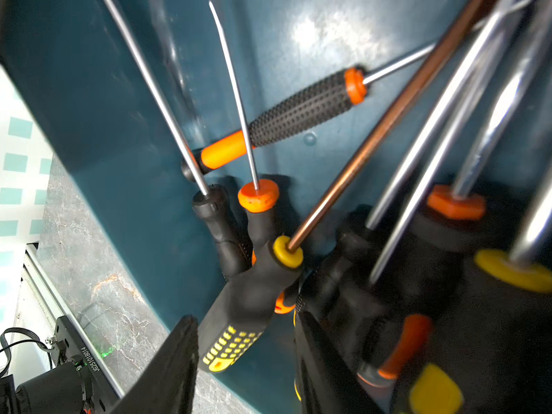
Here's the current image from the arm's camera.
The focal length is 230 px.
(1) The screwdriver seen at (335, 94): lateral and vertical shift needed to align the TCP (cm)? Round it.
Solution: 3 centimetres right, 8 centimetres up.
